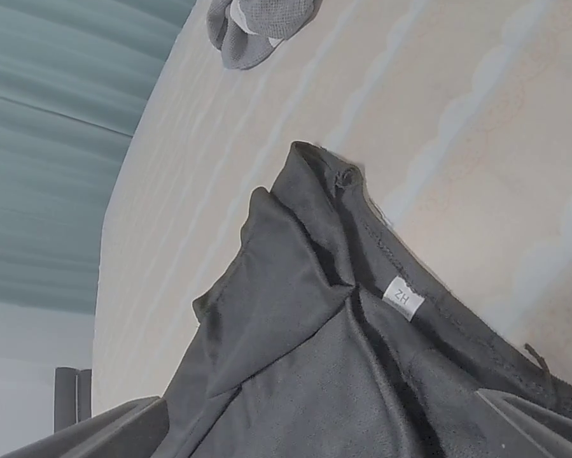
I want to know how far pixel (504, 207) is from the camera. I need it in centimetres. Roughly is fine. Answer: 12
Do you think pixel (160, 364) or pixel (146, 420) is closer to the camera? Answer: pixel (146, 420)
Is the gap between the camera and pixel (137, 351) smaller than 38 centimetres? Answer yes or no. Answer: No
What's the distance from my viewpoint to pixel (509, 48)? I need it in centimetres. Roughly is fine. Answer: 13
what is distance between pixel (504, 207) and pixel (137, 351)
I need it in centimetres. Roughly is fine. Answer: 60
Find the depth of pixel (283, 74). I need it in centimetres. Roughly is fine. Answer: 30
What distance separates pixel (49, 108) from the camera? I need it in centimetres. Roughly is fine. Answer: 136
